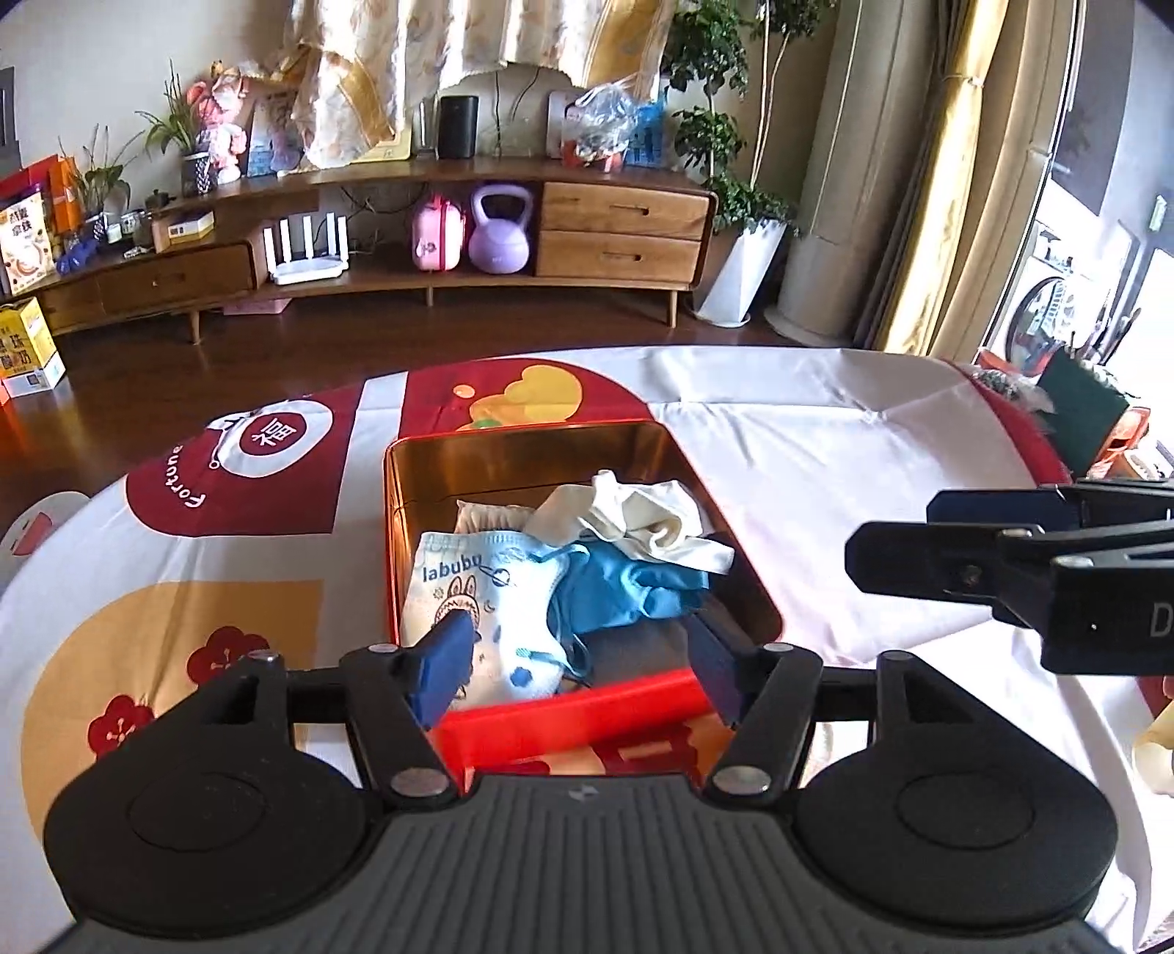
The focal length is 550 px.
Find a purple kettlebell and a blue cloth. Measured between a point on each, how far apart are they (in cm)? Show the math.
Purple kettlebell: pixel (499, 231), depth ≈ 142.0 cm
Blue cloth: pixel (631, 587), depth ≈ 27.1 cm
Offset in the image plane ≈ 81.5 cm
Depth offset = 142.0 − 27.1 = 114.9 cm
Straight-line distance = √(offset in the image plane² + depth offset²) = √(81.5² + 114.9²) = 140.9 cm
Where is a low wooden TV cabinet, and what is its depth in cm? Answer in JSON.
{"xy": [624, 235], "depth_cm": 146.9}
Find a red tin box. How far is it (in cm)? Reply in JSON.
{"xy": [572, 715], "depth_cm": 21.6}
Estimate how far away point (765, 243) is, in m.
1.59
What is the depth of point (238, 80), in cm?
105.2
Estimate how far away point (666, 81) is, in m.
1.31
